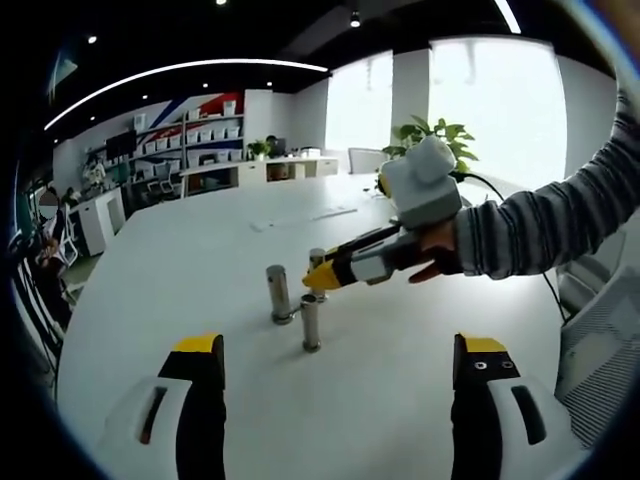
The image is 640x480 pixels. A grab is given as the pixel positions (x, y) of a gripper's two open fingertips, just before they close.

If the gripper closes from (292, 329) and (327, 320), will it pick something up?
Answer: Yes

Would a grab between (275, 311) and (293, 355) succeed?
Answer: No

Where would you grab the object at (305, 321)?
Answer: [[281, 324], [337, 320]]

